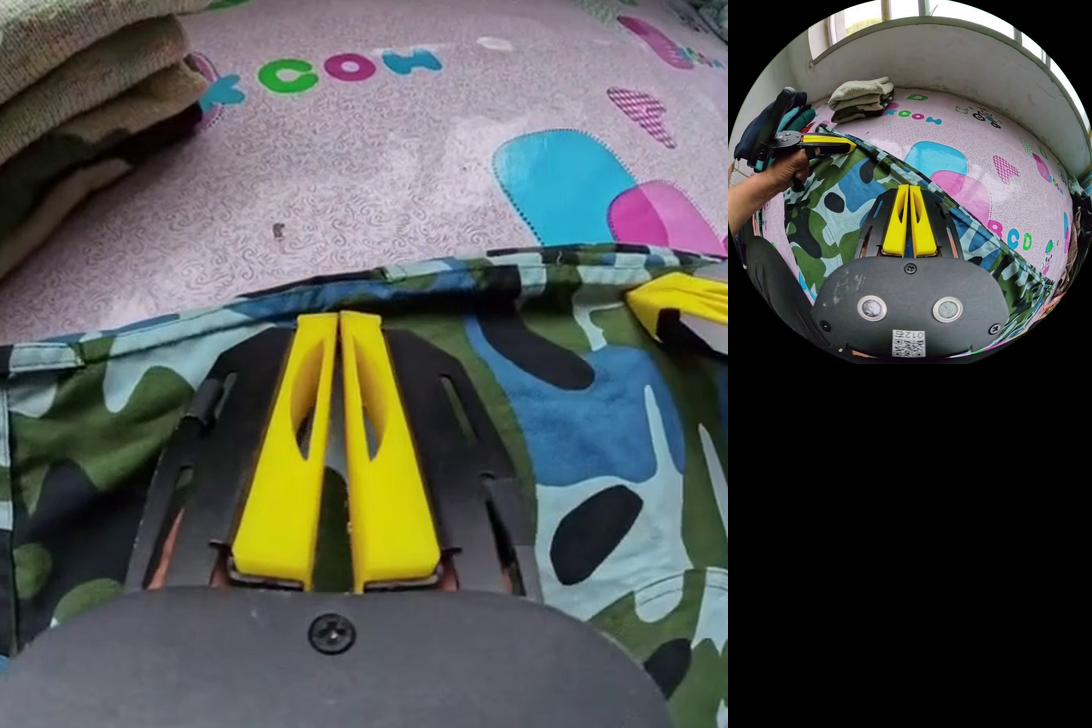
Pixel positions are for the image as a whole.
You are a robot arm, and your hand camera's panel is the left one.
Seen from the camera, the camouflage pants at (603, 431) lie at a depth of 190 millimetres.
Measured from the camera, point (361, 52) is 281 millimetres away.
Measured point to point, the camouflage pants at (603, 431) and the pink patterned mat at (399, 127) are 232 millimetres apart.
The scene depth at the pink patterned mat at (399, 127) is 256 millimetres.
From point (361, 52) to point (365, 602) it is 373 millimetres.
